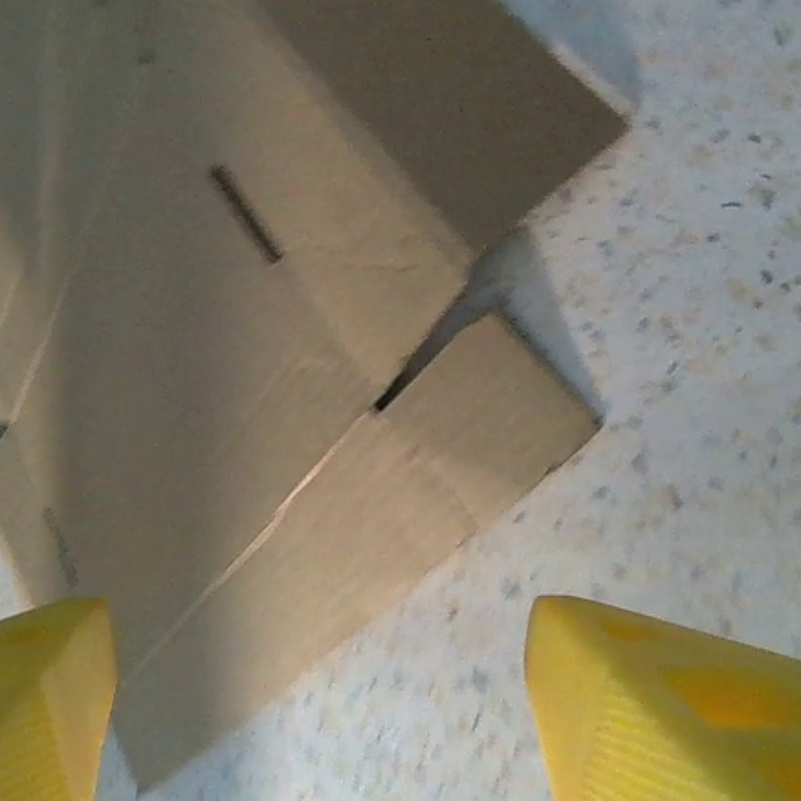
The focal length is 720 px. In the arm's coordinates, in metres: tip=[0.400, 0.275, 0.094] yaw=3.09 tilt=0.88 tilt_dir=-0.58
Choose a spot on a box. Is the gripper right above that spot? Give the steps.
Box: at (308, 118)
Spot straight below the gripper: (601, 517)
Gap right in the picture ≈ -0.079 m
Gap up in the picture ≈ 0.096 m
Picture right, in the arm's axes = (cos(yaw), sin(yaw)) = (cos(3.09), sin(3.09)) = (-0.999, 0.052)
Picture up, in the arm's axes = (-sin(yaw), cos(yaw)) = (-0.052, -0.999)
Move = gap right · picture right + gap up · picture up = -0.079 · (-0.999, 0.052) + 0.096 · (-0.052, -0.999) = (0.074, -0.100) m
Goal = tip + move = (0.400, 0.275) + (0.074, -0.100) = (0.474, 0.175) m
Distance to move = √(0.074² + (-0.100)²) = 0.124 m
Lined up (within 0.02 m)? 0.124 ≥ 0.02, so no
